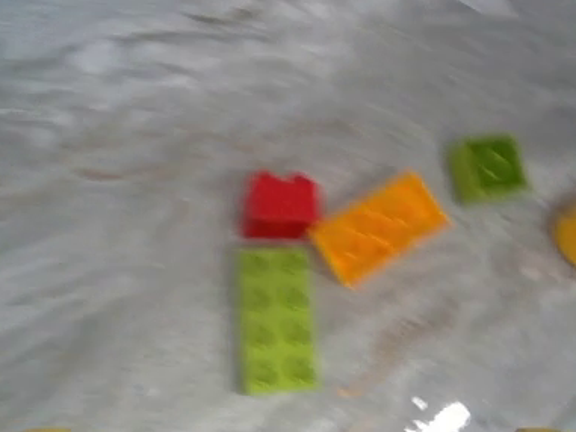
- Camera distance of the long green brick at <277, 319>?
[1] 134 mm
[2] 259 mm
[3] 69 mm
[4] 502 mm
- 2
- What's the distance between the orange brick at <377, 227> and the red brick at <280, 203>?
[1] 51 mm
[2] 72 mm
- 1
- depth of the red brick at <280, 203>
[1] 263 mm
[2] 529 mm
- 1
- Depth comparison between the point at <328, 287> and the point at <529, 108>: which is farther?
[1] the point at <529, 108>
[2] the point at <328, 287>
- 1
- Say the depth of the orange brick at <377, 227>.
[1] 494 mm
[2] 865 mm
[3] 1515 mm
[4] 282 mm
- 4
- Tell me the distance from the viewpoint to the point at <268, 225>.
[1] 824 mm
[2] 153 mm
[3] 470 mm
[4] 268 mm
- 4
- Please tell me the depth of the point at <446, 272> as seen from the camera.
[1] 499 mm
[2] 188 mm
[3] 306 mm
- 3
